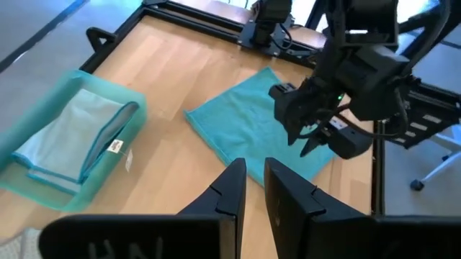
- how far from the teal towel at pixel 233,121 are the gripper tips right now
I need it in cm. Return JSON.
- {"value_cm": 44.4}
